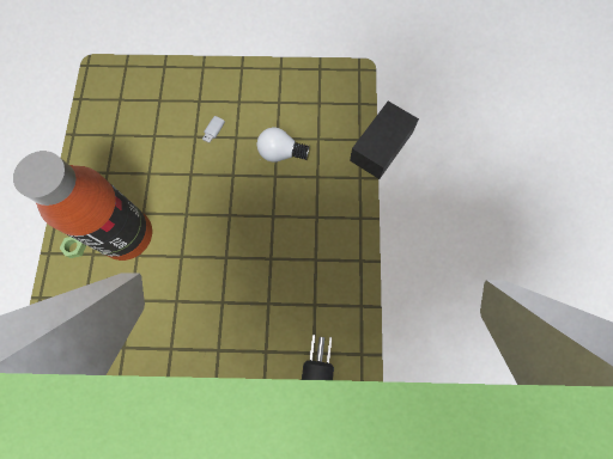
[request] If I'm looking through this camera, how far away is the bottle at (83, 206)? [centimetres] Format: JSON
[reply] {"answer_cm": 27.9}
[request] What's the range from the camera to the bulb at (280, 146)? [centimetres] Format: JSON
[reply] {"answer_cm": 37.1}
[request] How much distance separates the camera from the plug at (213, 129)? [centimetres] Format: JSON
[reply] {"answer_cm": 39.9}
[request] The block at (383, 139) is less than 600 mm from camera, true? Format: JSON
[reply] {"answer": true}
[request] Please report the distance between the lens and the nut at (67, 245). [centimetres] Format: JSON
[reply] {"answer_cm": 37.1}
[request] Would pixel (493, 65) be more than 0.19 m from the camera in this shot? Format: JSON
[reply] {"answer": true}
